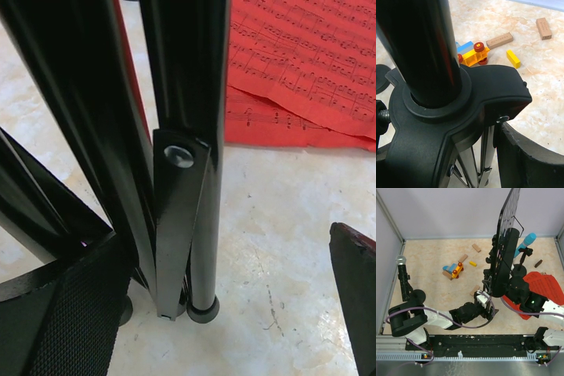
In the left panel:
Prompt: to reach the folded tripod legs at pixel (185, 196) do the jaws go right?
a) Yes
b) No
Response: b)

